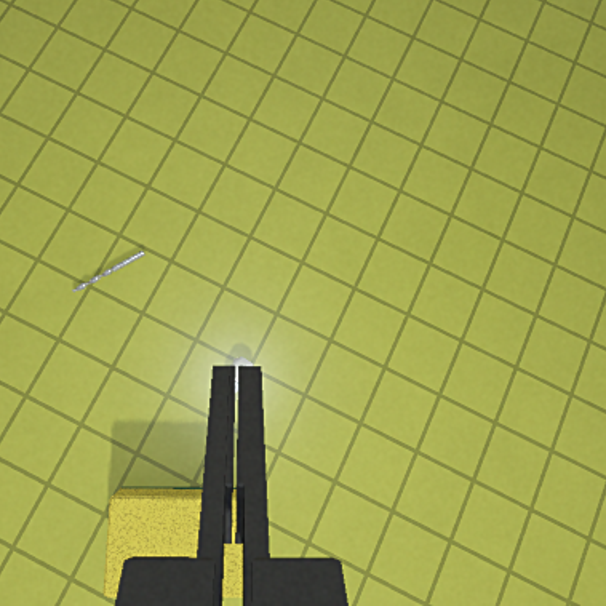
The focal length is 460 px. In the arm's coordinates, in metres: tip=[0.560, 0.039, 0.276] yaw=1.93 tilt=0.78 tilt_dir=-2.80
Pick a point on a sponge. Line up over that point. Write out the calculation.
Sponge: pixel (162, 531)
Spot straight below the gripper: (233, 387)
Gap right in the picture ≈ -0.053 m
Gap up in the picture ≈ -0.109 m
Picture right, in the arm's axes = (cos(yaw), sin(yaw)) = (cos(1.93), sin(1.93)) = (-0.352, 0.936)
Picture up, in the arm's axes = (-sin(yaw), cos(yaw)) = (-0.936, -0.352)
Move = gap right * picture right + gap up * picture up = -0.053 * (-0.352, 0.936) + (-0.109) * (-0.936, -0.352) = (0.121, -0.011) m
New position = tip + move = (0.560, 0.039) + (0.121, -0.011) = (0.681, 0.028) m
Length of the move = sqrt(0.121^2 + (-0.011)^2) = 0.121 m
Lined up before the move (within 0.02 m)? 0.121 >= 0.02, so no
